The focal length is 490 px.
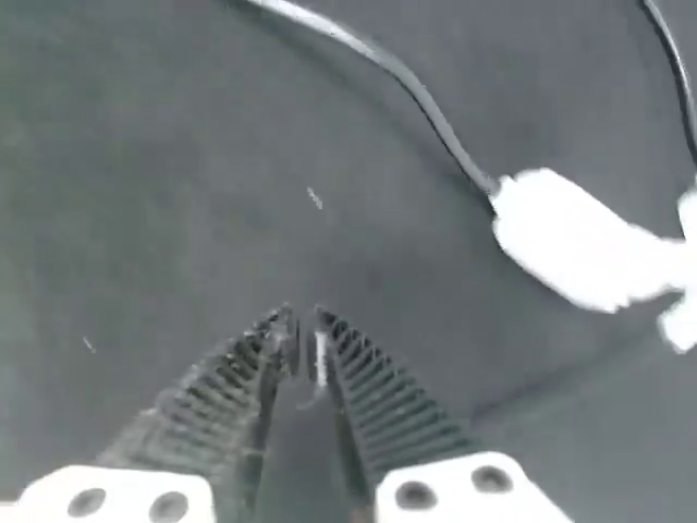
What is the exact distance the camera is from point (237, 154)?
160 millimetres

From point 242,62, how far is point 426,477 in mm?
134

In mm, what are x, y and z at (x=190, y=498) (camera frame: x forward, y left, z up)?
(72, 22, -35)

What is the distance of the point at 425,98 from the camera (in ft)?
0.572

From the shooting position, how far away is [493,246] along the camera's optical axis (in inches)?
7.49

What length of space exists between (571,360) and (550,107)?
10.2cm

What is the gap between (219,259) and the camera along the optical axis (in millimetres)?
161

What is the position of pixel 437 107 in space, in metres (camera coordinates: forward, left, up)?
(0.177, -0.034, 0.052)

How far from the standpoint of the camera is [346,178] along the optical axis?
171 mm

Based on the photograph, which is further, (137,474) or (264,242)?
(264,242)

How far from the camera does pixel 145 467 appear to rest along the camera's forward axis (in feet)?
0.258

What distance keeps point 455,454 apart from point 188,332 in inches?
4.05

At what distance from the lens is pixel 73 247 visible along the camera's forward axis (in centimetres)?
14.8

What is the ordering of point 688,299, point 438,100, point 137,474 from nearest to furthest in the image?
point 137,474 < point 438,100 < point 688,299

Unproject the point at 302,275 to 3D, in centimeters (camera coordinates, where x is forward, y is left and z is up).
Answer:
(16.9, 1.4, -0.7)

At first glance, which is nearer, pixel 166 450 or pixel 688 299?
pixel 166 450

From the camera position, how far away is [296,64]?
16.4 centimetres

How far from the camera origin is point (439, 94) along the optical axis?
0.179 meters

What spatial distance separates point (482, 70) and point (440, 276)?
78 mm

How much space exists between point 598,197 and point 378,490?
0.566ft

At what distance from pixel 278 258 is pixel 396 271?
44mm

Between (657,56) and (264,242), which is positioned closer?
(264,242)

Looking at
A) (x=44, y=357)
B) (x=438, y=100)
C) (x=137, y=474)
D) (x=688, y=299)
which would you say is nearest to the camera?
(x=137, y=474)
